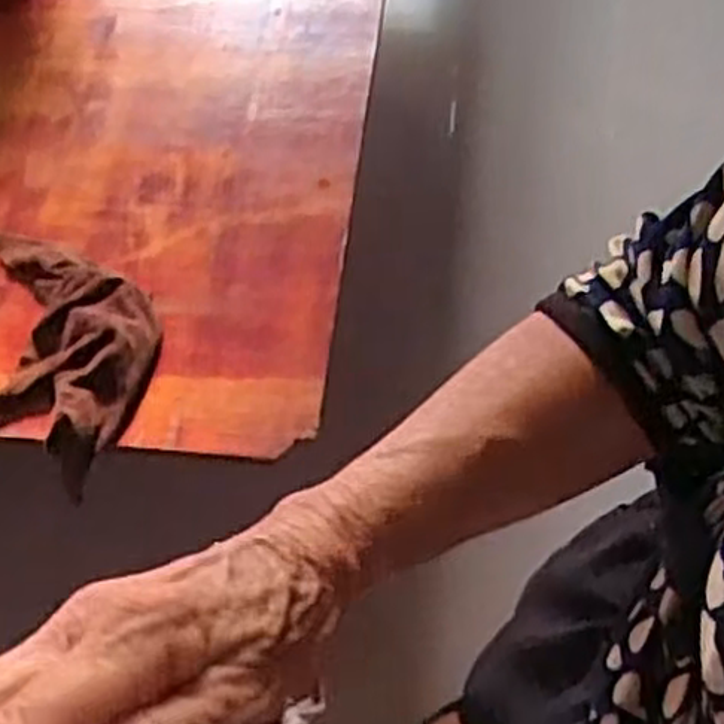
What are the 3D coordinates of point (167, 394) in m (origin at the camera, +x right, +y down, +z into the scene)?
(-0.155, 0.025, 0.858)

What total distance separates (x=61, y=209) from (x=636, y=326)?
0.648m

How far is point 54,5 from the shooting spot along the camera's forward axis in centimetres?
104.8

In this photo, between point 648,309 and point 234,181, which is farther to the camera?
point 234,181

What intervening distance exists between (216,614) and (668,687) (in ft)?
0.678

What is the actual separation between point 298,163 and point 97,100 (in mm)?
216

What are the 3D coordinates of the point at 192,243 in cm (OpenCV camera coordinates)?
(-14.3, -10.1, 90.8)

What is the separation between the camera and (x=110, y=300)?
34.21 inches

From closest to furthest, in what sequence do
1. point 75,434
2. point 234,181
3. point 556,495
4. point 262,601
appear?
point 262,601 → point 556,495 → point 75,434 → point 234,181

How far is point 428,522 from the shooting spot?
0.347m

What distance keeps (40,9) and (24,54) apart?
49 millimetres

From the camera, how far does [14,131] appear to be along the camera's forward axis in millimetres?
995

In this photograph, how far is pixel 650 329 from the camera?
1.237ft

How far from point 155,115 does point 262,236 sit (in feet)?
0.519

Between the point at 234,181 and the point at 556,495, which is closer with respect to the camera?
the point at 556,495

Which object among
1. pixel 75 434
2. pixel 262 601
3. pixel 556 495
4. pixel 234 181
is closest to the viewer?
pixel 262 601

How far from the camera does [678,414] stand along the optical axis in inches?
15.33

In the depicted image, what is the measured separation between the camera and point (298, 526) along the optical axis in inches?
12.72

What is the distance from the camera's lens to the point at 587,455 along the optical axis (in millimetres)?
373

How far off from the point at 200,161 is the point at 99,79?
0.483 ft

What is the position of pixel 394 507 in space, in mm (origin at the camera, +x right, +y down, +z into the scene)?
(10, 46, 337)

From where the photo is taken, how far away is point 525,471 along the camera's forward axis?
36.4cm

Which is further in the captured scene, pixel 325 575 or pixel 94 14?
pixel 94 14
